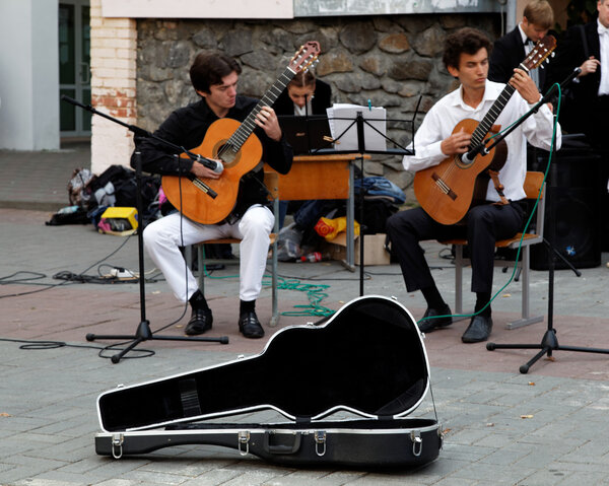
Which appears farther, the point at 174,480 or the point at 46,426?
the point at 46,426

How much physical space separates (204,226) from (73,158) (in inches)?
619

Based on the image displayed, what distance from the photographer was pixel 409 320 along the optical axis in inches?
247

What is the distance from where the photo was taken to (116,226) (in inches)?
644

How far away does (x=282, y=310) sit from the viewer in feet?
35.7

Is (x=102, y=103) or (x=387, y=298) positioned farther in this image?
(x=102, y=103)

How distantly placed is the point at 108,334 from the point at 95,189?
7894 millimetres

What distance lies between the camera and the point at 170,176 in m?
9.78

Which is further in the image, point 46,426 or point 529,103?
point 529,103

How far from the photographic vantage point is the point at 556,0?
57.1ft

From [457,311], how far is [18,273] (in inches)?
161

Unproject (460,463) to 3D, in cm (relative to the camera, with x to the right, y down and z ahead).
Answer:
(53, 75, 609)

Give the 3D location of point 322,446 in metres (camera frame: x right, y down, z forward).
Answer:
(0.06, 0.68, 5.95)

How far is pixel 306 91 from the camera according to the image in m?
13.4

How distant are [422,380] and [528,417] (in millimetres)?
926

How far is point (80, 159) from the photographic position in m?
24.9

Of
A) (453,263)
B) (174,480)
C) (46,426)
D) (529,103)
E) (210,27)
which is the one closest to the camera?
(174,480)

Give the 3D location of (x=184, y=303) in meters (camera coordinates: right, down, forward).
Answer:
(-0.71, 0.36, 10.54)

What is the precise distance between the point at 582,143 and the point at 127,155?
6.79m

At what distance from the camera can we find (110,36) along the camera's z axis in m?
18.7

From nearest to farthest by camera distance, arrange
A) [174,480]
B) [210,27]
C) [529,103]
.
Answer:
[174,480], [529,103], [210,27]

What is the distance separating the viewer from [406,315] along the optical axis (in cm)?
627

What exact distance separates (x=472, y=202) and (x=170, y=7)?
9.17 metres
